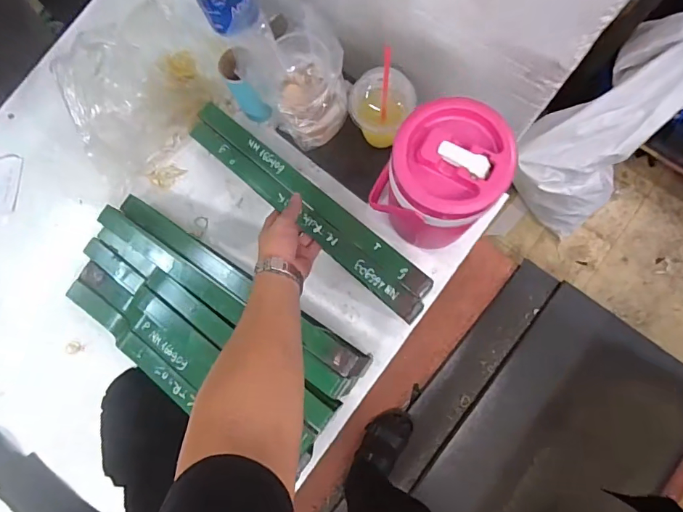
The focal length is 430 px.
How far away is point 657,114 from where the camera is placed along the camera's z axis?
3.590ft

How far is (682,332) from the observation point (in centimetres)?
137.1

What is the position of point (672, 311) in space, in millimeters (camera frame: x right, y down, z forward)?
(1042, 175, 1366)

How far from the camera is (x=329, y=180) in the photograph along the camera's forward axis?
0.737 meters

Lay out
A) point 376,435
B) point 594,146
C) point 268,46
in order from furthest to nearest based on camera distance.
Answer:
point 376,435
point 594,146
point 268,46

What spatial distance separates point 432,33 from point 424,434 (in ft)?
3.392

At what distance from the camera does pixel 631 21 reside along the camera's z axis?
1.015m

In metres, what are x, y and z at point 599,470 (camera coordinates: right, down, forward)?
(0.699, 0.582, 1.177)

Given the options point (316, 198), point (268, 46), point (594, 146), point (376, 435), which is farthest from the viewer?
point (376, 435)

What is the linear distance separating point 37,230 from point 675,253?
5.755 ft

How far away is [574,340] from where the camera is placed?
121.5cm

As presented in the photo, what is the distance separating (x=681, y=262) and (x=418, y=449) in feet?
3.433

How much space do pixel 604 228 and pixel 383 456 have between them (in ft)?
3.298

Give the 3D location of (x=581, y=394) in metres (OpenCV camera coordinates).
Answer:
(0.664, 0.386, 1.204)

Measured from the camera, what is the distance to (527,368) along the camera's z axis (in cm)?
121.4

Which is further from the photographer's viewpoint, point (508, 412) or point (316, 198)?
point (508, 412)

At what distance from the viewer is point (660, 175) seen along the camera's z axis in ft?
4.648

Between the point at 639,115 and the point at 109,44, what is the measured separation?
3.909 feet

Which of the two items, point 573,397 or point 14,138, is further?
point 573,397

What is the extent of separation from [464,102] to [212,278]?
42.3cm

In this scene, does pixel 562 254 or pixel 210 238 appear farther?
pixel 562 254

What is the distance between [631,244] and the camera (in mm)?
1409

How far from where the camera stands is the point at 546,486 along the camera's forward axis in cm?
116.8
